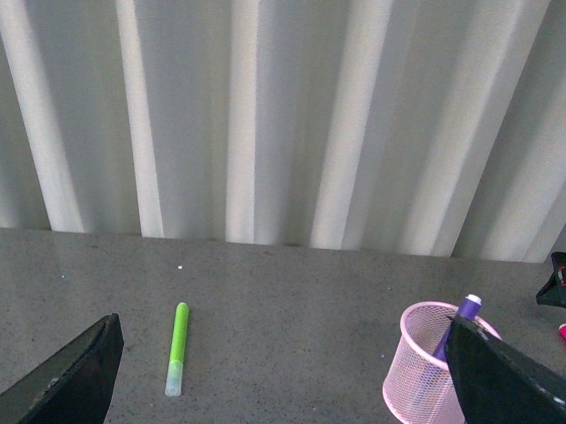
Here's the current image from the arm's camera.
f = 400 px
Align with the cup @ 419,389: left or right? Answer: Right.
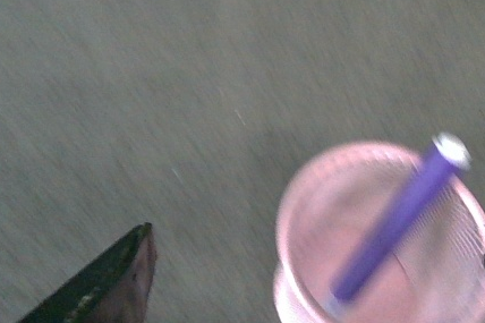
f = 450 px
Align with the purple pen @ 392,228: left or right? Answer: Right.
